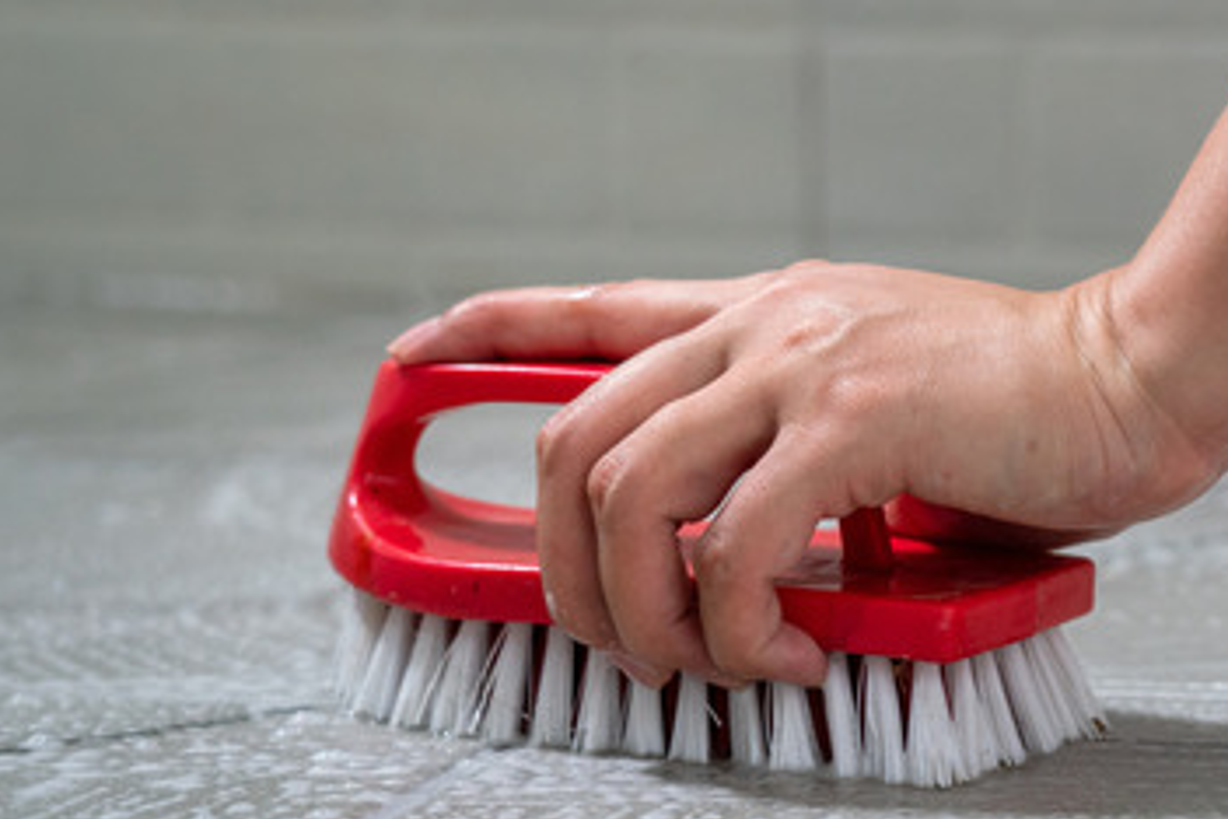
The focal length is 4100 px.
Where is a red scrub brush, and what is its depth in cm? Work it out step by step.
Position in the image: (544, 687)
Endpoints: (327, 554), (1096, 701)
Span in pixels = √((1096 − 327)² + (701 − 554)²) = 783 px
Actual span ≈ 15.1 cm
Depth = focal length × actual span / span in pixels = 4100 × 15.1 / 783 = 79.1 cm
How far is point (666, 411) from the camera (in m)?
0.751
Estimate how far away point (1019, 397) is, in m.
0.749
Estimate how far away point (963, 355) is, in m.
0.753
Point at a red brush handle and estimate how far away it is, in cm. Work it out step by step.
Position in the image: (509, 572)
Endpoints: (348, 481), (1082, 614)
Span in pixels = √((1082 − 348)² + (614 − 481)²) = 746 px
Actual span ≈ 14.4 cm
Depth = focal length × actual span / span in pixels = 4100 × 14.4 / 746 = 79.1 cm
